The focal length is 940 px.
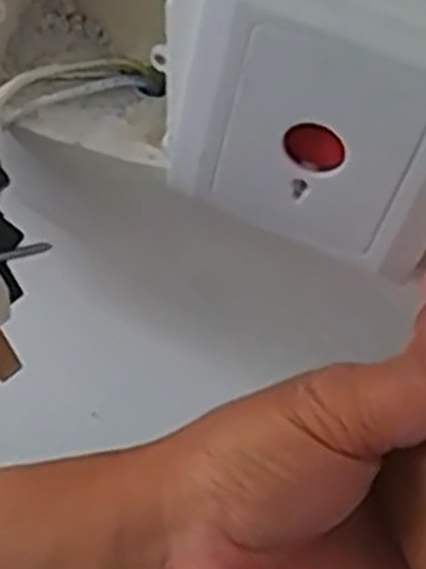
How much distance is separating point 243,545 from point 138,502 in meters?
0.03

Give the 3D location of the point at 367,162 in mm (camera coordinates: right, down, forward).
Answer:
(44, -35, 275)

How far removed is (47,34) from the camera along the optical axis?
35.1 cm

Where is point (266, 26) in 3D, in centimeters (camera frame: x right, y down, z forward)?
(1.4, -6.7, 25.2)

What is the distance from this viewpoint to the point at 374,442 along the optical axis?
0.24 m

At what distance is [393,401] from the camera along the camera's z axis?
23.8cm

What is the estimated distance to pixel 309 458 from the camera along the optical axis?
243mm

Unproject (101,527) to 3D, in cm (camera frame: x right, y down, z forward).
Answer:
(-3.1, 6.7, 25.7)

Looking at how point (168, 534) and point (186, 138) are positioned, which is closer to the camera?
point (168, 534)

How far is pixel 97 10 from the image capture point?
353mm

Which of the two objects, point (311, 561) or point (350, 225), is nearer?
point (311, 561)

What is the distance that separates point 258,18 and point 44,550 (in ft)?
0.51

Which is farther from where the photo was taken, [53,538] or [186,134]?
[186,134]

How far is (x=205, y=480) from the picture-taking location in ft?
0.83

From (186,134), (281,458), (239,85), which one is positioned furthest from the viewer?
(186,134)

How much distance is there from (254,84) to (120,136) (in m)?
0.08

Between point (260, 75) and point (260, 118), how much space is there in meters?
0.01

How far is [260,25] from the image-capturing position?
253 millimetres

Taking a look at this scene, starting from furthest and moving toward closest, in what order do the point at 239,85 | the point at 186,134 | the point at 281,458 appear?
the point at 186,134 > the point at 239,85 > the point at 281,458

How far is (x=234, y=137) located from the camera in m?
0.29

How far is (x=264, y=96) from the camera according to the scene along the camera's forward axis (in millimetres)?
270

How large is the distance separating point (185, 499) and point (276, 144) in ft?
0.35
